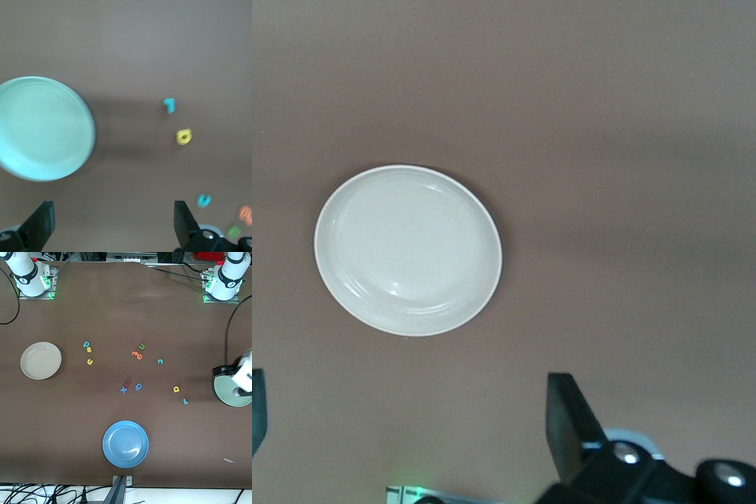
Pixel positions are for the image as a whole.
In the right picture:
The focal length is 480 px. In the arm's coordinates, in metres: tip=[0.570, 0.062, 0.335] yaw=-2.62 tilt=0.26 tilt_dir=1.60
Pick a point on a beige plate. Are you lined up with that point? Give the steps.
Beige plate: at (408, 250)
Spot straight below the gripper: (468, 154)
Offset right in the image ≈ -0.064 m
Offset up in the image ≈ -0.107 m
Image right, in the arm's axes = (cos(yaw), sin(yaw)) = (cos(-2.62), sin(-2.62)) = (-0.867, -0.498)
Image up, in the arm's axes = (-sin(yaw), cos(yaw)) = (0.498, -0.867)
Move = offset right × image right + offset up × image up = -0.064 × (-0.867, -0.498) + (-0.107) × (0.498, -0.867) = (0.002, 0.125) m
Goal = tip + move = (0.570, 0.062) + (0.002, 0.125) = (0.572, 0.187) m
Distance to move = √(0.002² + 0.125²) = 0.125 m
Lined up (within 0.02 m)? 0.125 ≥ 0.02, so no
